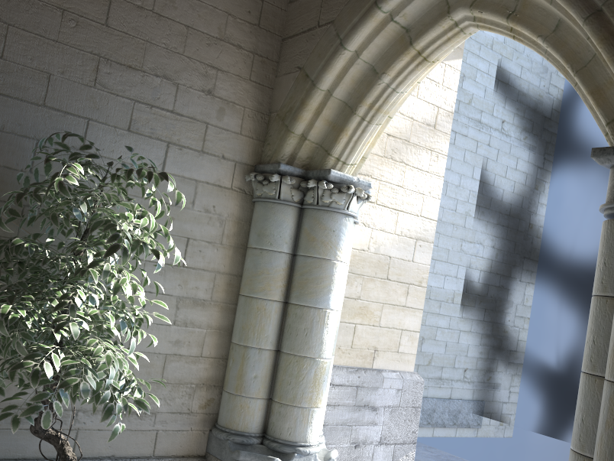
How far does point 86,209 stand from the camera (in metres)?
2.31

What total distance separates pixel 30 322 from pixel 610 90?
1.95 metres

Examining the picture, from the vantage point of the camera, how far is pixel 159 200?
2.75 meters

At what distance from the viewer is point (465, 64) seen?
7133 millimetres

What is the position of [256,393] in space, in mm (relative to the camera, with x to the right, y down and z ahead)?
(-233, 758, 3122)

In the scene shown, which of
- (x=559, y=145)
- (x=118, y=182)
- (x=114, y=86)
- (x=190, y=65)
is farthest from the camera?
(x=559, y=145)

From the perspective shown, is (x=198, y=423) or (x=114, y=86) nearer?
(x=114, y=86)

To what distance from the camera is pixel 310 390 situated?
3.10m

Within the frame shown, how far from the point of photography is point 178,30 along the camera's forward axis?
10.1ft

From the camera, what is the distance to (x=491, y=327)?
14.2ft

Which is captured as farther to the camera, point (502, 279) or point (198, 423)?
point (502, 279)

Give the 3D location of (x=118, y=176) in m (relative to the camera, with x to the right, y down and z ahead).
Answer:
(-0.69, -0.20, 2.51)

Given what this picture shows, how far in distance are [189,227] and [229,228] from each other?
0.69ft

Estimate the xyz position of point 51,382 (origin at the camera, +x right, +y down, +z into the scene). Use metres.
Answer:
(-0.83, 0.49, 2.18)

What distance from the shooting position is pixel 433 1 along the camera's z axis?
279cm

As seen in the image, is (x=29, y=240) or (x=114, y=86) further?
(x=114, y=86)

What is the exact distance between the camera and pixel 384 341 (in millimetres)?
3899

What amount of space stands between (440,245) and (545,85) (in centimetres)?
282

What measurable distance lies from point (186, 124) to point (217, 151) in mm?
196

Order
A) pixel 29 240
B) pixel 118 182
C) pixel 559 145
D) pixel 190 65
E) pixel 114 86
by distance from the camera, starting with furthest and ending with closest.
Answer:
pixel 559 145
pixel 190 65
pixel 114 86
pixel 118 182
pixel 29 240

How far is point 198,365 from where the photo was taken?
3184 millimetres

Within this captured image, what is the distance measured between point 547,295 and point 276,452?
1982 millimetres

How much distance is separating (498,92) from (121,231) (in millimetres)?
3239
